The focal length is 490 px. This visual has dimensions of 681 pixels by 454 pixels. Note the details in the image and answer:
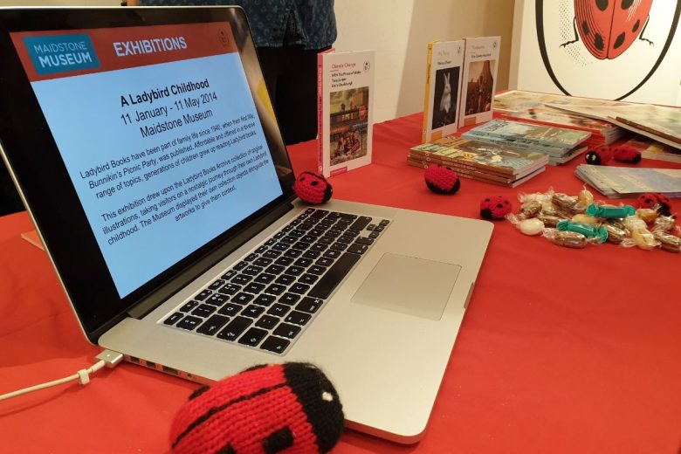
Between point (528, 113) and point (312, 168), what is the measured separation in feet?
2.30

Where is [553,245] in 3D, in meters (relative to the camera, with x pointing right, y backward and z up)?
(0.29, -0.67, -0.03)

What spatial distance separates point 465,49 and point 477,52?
0.20ft

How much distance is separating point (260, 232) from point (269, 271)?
0.12 metres

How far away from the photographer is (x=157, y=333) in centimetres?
45

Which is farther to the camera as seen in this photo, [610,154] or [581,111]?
[581,111]

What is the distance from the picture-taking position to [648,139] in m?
1.15

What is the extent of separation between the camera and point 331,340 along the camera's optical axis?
0.44 m

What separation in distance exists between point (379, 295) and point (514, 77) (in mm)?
2391

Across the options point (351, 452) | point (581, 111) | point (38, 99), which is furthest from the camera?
point (581, 111)

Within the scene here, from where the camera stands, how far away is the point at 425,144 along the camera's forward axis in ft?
3.35

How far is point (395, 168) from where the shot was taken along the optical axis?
0.99 metres

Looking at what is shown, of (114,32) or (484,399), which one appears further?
(114,32)

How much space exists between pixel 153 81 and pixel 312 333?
1.10 ft

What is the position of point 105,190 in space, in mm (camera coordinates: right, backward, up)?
(-226, -472, 35)

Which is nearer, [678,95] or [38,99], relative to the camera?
[38,99]

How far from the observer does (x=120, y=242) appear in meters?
0.48

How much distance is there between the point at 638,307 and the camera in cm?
53

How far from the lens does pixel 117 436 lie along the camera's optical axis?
14.2 inches

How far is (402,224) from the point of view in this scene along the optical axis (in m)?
0.69

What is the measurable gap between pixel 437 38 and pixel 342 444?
102 inches

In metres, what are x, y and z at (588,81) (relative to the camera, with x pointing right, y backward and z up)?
(1.24, -2.45, 0.72)

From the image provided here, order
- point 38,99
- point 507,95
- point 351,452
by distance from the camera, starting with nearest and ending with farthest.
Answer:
1. point 351,452
2. point 38,99
3. point 507,95
